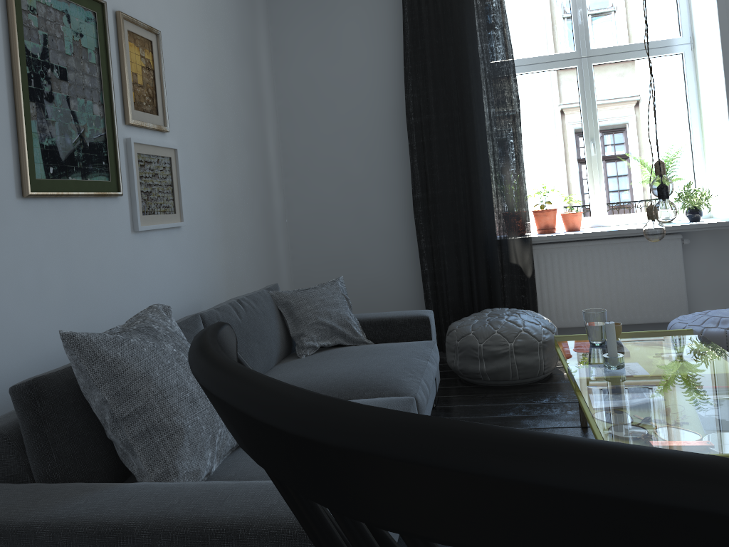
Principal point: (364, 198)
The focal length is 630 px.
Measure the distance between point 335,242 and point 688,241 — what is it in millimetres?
2457

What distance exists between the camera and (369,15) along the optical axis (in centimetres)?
464

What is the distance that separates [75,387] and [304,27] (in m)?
3.56

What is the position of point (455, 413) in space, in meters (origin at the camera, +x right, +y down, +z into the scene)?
(0.46, 1.09, 3.17)

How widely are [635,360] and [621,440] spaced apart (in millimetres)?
1452

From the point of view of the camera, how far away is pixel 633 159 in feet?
15.6

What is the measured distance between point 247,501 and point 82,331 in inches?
51.0

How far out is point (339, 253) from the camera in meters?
4.69

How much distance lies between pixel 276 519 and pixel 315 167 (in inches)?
142

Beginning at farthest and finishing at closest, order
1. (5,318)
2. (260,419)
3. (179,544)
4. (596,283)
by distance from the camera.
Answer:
1. (596,283)
2. (5,318)
3. (179,544)
4. (260,419)

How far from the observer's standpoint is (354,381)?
2.51 metres

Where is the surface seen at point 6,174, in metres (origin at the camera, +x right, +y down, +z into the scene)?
(-1.15, -0.08, 2.02)

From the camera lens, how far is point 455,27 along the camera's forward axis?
4377 millimetres

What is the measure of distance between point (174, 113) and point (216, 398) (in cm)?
306

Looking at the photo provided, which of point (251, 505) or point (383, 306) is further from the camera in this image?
point (383, 306)

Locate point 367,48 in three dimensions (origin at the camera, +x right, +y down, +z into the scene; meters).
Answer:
(0.02, -1.11, 4.64)

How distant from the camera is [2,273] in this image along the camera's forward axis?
6.45 ft

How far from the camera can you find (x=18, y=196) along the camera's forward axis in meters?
2.06

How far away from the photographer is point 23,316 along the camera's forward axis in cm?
204

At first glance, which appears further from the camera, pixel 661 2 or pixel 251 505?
pixel 661 2

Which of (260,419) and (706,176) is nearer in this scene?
(260,419)

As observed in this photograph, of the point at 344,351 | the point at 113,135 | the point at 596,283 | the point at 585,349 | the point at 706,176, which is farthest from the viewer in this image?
the point at 585,349

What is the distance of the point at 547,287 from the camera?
4422 millimetres
